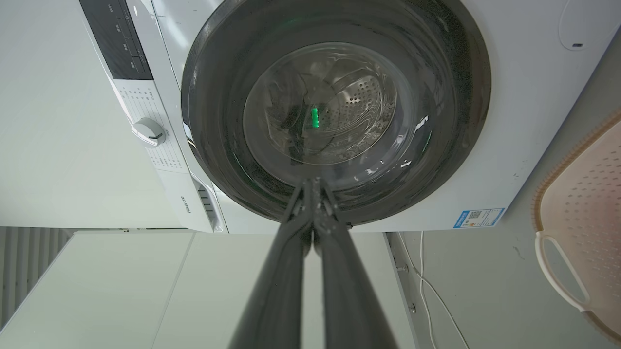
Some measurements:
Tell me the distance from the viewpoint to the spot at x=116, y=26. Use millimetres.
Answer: 341 mm or so.
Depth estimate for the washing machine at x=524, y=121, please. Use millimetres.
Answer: Estimated at 453 mm.
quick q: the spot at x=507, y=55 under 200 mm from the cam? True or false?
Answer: false
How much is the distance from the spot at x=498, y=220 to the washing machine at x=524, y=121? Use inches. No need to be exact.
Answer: roughly 12 in
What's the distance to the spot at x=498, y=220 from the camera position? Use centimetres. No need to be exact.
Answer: The camera is 65 cm from the spot at x=498, y=220.
